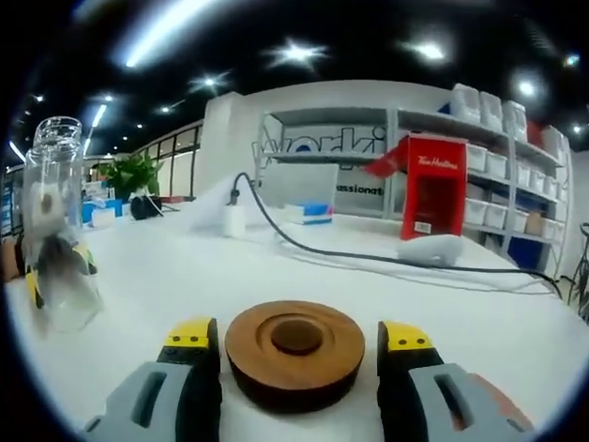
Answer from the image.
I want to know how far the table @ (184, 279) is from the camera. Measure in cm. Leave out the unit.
20.0
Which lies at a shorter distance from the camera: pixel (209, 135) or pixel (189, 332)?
pixel (189, 332)
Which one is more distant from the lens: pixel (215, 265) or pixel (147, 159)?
pixel (147, 159)
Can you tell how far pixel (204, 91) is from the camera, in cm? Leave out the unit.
274.8
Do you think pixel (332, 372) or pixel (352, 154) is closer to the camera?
pixel (332, 372)
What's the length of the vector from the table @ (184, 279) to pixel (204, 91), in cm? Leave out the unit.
380.7
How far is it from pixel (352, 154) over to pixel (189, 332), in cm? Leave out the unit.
199.4
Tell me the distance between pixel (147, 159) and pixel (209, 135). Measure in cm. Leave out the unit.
264.2
